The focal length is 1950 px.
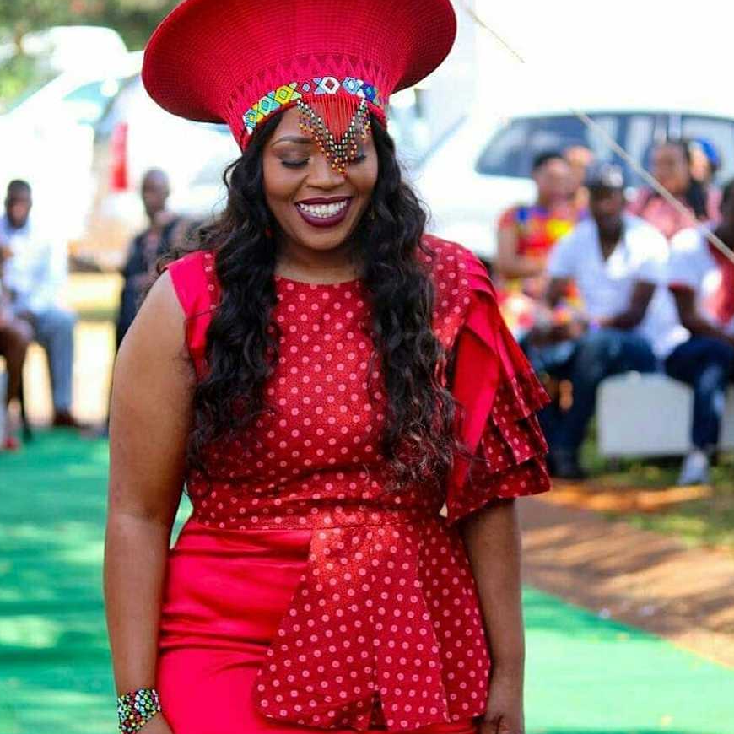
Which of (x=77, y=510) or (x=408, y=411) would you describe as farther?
(x=77, y=510)

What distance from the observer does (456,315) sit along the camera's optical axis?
360 centimetres

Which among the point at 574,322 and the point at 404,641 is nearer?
the point at 404,641

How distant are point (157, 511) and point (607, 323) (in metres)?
8.01

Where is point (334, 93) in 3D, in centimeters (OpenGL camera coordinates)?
(-6, 49, -349)

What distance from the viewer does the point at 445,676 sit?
138 inches

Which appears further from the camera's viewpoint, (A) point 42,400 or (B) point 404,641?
(A) point 42,400

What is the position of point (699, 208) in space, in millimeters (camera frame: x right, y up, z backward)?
(1978, 940, -11639)

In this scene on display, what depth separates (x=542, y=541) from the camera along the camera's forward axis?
386 inches

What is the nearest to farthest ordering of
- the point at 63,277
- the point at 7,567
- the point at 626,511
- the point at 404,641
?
the point at 404,641, the point at 7,567, the point at 626,511, the point at 63,277

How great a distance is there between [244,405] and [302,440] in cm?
12

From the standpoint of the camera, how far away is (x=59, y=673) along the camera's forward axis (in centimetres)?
696

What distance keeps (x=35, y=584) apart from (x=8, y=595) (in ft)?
0.81

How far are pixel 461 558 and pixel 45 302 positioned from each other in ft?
32.8

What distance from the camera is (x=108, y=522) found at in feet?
11.8

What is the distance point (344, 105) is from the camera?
3489 mm

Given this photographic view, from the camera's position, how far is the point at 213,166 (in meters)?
19.9

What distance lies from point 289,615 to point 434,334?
56 centimetres

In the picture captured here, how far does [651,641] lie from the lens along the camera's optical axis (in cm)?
770

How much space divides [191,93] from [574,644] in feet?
14.5

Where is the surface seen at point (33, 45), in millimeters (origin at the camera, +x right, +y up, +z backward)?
(-4882, 4710, -28492)

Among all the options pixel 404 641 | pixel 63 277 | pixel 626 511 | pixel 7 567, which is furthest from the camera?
pixel 63 277

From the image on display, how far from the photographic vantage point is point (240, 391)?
11.2ft
